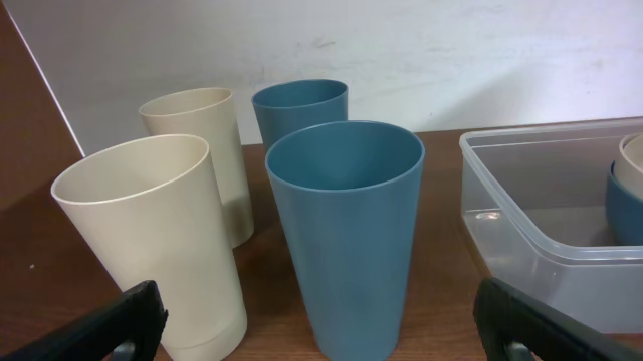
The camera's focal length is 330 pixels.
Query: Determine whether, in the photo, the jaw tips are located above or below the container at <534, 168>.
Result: below
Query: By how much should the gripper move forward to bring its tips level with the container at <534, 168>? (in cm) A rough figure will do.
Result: 26 centimeters
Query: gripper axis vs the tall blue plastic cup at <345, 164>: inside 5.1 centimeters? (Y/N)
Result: Y
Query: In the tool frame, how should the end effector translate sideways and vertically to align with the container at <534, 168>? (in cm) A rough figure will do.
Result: 23 centimeters to the right, 7 centimeters down
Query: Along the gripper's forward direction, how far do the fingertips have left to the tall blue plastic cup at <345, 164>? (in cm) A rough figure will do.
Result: 15 centimeters
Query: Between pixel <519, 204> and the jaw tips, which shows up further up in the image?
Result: pixel <519, 204>
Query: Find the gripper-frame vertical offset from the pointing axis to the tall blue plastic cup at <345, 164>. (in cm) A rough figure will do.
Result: 2 centimeters down
